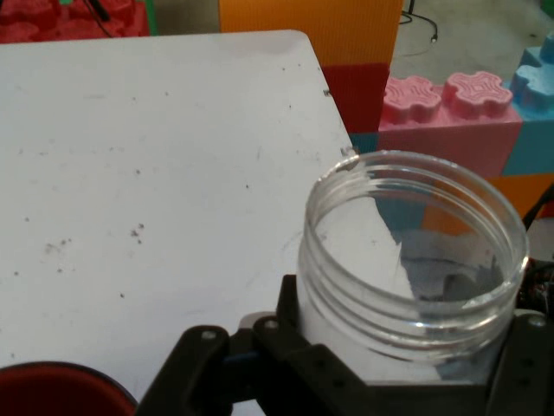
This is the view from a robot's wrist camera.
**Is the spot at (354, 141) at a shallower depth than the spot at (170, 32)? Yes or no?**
yes

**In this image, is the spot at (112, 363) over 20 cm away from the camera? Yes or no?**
yes

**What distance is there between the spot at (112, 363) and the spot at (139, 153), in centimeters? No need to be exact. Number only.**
26

